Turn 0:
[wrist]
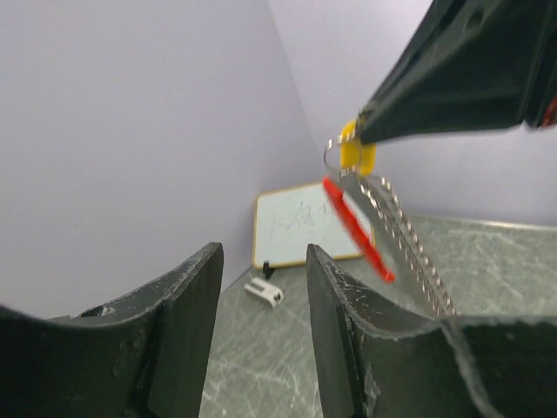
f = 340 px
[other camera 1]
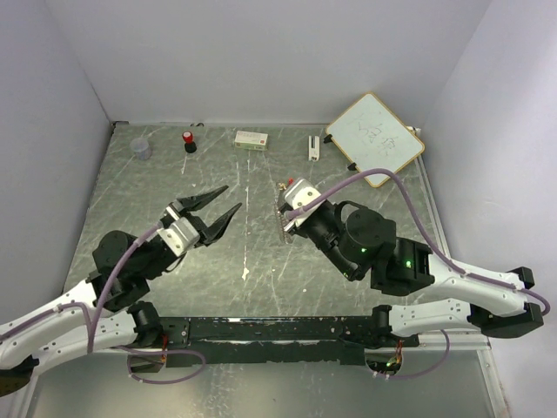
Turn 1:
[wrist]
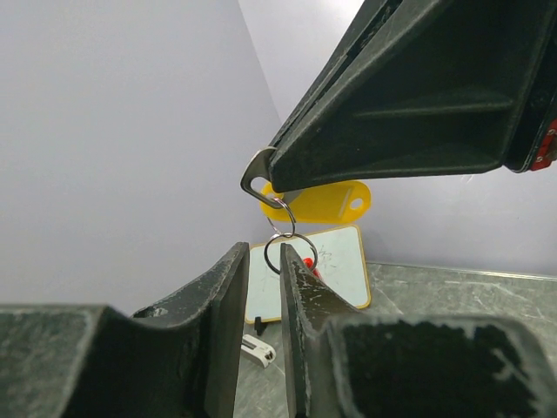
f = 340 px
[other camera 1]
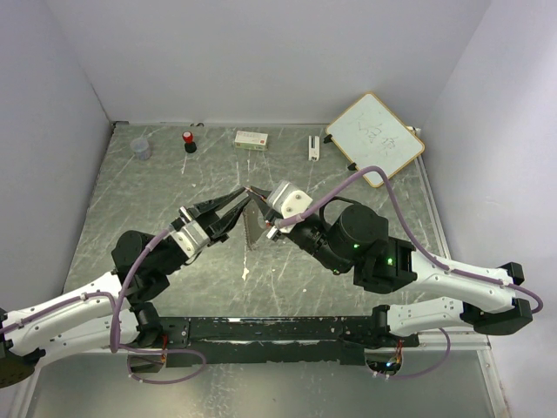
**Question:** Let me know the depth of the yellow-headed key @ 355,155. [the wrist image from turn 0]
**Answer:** The depth is 20.4 cm.

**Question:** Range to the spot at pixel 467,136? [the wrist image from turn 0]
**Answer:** The camera is 70.8 cm from the spot at pixel 467,136.

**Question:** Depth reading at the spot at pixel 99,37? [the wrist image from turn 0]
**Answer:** Looks like 61.6 cm.

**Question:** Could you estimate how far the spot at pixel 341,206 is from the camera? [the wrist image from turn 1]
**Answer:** About 14.7 cm from the camera.

